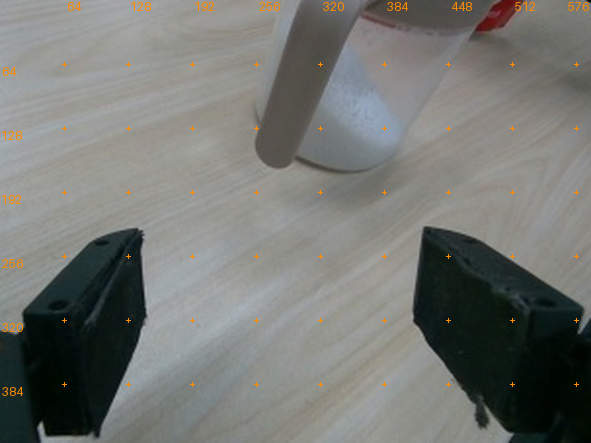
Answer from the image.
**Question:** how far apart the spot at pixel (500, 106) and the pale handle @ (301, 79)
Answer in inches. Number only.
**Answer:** 8.2

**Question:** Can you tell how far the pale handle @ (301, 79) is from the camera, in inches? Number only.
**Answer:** 5.5

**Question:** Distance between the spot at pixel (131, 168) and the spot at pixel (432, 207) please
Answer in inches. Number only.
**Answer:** 5.7

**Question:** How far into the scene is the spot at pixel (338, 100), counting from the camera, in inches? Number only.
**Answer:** 7.1

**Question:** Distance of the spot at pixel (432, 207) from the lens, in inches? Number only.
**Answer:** 8.5

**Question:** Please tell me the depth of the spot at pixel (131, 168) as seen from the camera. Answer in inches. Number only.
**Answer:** 7.0

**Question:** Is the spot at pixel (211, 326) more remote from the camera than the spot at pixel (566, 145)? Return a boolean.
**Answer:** false

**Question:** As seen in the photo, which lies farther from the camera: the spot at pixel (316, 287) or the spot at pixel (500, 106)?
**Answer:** spot at pixel (500, 106)

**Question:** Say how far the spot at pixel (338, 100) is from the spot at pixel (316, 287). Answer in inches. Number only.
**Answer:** 3.1

